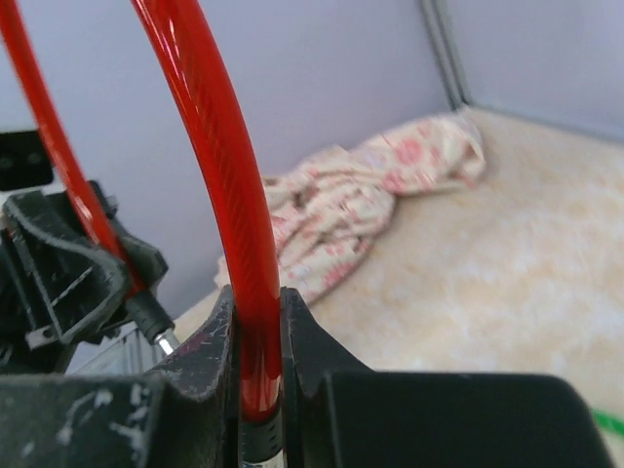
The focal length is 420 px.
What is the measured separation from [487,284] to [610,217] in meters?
0.156

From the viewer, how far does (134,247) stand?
0.735 ft

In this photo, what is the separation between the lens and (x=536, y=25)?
609 mm

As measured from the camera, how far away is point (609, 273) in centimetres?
46.4

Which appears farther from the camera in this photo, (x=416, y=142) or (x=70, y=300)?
(x=416, y=142)

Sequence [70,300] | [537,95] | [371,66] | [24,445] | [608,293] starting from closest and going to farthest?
[24,445], [70,300], [608,293], [537,95], [371,66]

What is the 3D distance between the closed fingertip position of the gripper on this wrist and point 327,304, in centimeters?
47.7

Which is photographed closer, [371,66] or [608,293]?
[608,293]

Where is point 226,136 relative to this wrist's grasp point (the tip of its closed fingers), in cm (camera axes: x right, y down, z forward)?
(-0.3, -4.2, -6.0)

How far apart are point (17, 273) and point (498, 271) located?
19.49 inches

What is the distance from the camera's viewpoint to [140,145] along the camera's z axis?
2.151ft

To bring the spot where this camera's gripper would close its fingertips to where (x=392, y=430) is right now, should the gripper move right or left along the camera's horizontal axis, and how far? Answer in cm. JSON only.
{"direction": "right", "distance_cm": 2.1}

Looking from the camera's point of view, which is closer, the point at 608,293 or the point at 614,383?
the point at 614,383

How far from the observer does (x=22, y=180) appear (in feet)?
0.920

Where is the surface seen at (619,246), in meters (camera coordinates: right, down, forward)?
(0.334, 0.013, 0.480)

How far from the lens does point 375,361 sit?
51.4 cm

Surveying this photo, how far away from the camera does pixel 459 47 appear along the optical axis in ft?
2.523

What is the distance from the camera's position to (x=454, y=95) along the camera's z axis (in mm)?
835

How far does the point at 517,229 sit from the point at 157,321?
48.7cm

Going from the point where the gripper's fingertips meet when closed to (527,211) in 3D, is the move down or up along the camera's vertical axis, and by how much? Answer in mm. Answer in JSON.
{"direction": "up", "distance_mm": 51}

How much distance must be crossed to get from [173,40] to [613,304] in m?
0.499

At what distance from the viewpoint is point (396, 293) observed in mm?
572

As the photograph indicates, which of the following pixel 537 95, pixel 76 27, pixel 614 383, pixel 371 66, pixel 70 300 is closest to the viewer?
pixel 70 300

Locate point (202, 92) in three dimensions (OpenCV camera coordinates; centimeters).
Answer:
(-2.2, -2.8, 8.3)

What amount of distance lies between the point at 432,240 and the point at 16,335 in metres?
0.506

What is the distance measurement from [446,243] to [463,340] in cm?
15.6

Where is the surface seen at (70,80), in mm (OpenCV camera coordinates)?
(-346, -221, 578)
